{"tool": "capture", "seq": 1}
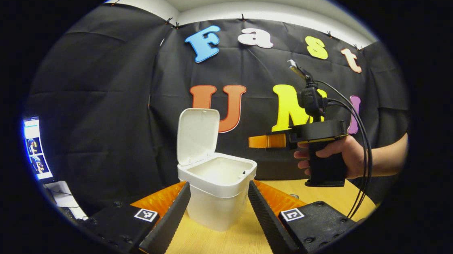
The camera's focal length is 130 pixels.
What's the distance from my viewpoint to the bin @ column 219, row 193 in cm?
26.3 cm
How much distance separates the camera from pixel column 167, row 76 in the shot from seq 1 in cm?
68.4 cm
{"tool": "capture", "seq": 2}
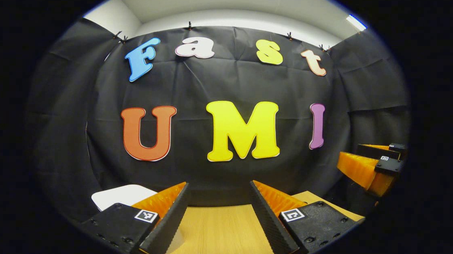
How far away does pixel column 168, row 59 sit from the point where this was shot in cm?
61.2 cm
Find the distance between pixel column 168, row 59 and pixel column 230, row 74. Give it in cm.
38.2 cm
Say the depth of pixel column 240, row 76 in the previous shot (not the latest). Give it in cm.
68.9 cm
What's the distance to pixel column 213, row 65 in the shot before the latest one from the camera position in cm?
71.1 cm
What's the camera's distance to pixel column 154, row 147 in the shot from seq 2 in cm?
53.4 cm
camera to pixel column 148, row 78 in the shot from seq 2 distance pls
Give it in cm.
58.5 cm
